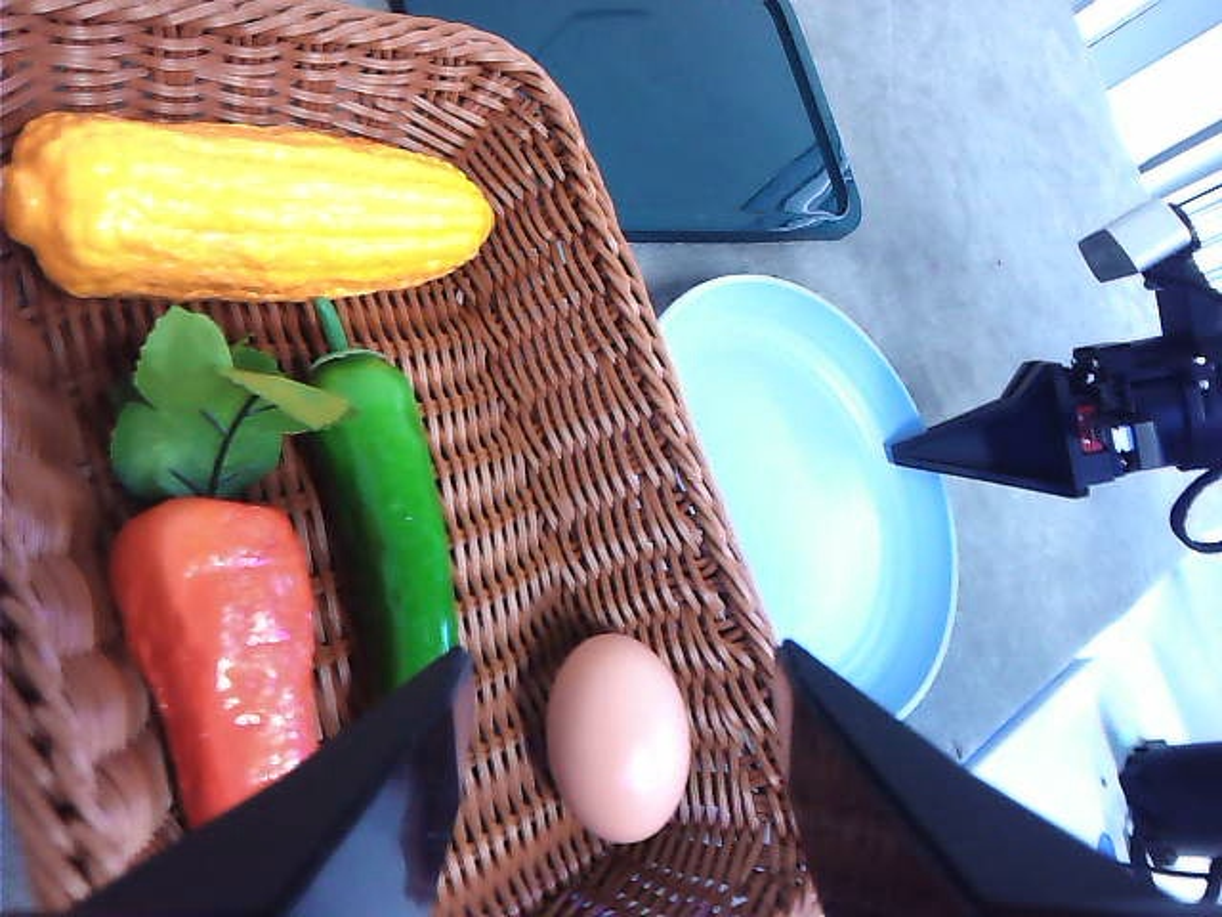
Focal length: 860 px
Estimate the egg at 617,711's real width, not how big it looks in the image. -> Something like 44mm.
